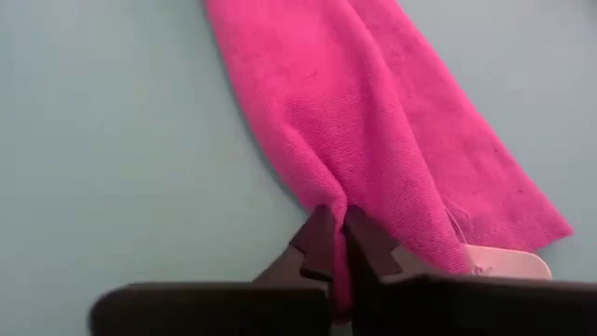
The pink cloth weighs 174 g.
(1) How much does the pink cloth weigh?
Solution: The pink cloth weighs 174 g.
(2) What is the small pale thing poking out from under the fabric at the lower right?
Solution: A whitish tag with rounded corners
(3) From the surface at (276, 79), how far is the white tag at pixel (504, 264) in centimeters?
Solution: 12.5 cm
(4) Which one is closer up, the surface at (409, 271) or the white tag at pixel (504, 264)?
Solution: the surface at (409, 271)
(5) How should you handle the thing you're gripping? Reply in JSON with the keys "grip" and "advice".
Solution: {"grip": "gentle but secure pinch", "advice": "Lift it slowly and avoid tugging on any loose threads."}
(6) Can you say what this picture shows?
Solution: A dark gripper is pinching a fold of bright pink cloth that lies on a plain, pale blue-green surface.
